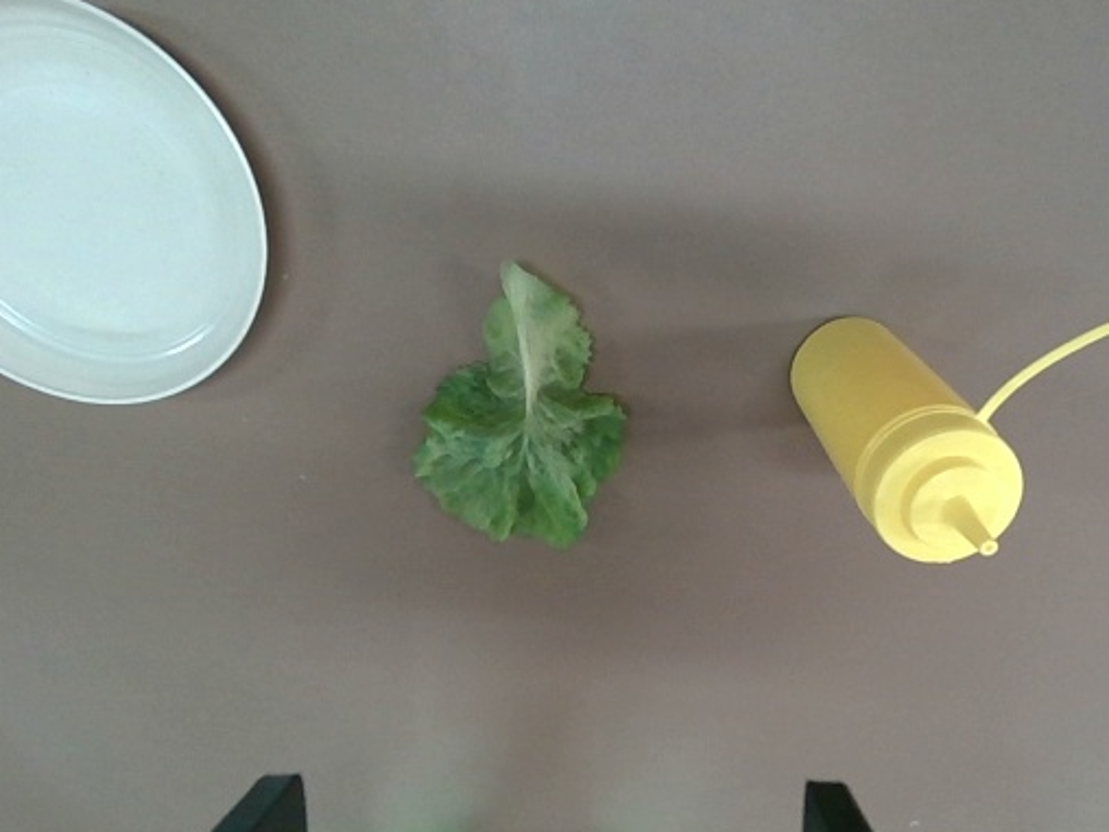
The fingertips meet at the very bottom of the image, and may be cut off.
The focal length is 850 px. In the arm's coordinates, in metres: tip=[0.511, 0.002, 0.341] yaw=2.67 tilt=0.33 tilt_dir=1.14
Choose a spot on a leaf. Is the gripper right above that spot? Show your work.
Leaf: pixel (518, 448)
Where the gripper would land: (582, 339)
Error right in the picture ~ -0.038 m
Error up in the picture ~ -0.061 m
Picture right, in the arm's axes = (cos(yaw), sin(yaw)) = (cos(2.67), sin(2.67)) = (-0.891, 0.454)
Picture up, in the arm's axes = (-sin(yaw), cos(yaw)) = (-0.454, -0.891)
Move = error right * picture right + error up * picture up = -0.038 * (-0.891, 0.454) + (-0.061) * (-0.454, -0.891) = (0.062, 0.037) m
Goal = tip + move = (0.511, 0.002) + (0.062, 0.037) = (0.573, 0.039) m
Distance to move = sqrt(0.062**2 + 0.037**2) = 0.072 m
Lined up (within 0.02 m)? 0.072 >= 0.02, so no
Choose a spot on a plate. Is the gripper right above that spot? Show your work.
Plate: pixel (92, 252)
Where the gripper would land: (582, 339)
Error right in the picture ~ -0.260 m
Error up in the picture ~ 0.052 m
Picture right, in the arm's axes = (cos(yaw), sin(yaw)) = (cos(2.67), sin(2.67)) = (-0.891, 0.454)
Picture up, in the arm's axes = (-sin(yaw), cos(yaw)) = (-0.454, -0.891)
Move = error right * picture right + error up * picture up = -0.260 * (-0.891, 0.454) + 0.052 * (-0.454, -0.891) = (0.208, -0.164) m
Goal = tip + move = (0.511, 0.002) + (0.208, -0.164) = (0.719, -0.162) m
Distance to move = sqrt(0.208**2 + (-0.164)**2) = 0.265 m
Lined up (within 0.02 m)? 0.265 >= 0.02, so no
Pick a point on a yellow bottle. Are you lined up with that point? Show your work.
Yellow bottle: pixel (931, 474)
Where the gripper would land: (582, 339)
Error right in the picture ~ 0.139 m
Error up in the picture ~ -0.012 m
Picture right, in the arm's axes = (cos(yaw), sin(yaw)) = (cos(2.67), sin(2.67)) = (-0.891, 0.454)
Picture up, in the arm's axes = (-sin(yaw), cos(yaw)) = (-0.454, -0.891)
Move = error right * picture right + error up * picture up = 0.139 * (-0.891, 0.454) + (-0.012) * (-0.454, -0.891) = (-0.118, 0.074) m
Goal = tip + move = (0.511, 0.002) + (-0.118, 0.074) = (0.393, 0.076) m
Distance to move = sqrt((-0.118)**2 + 0.074**2) = 0.139 m
Lined up (within 0.02 m)? 0.139 >= 0.02, so no
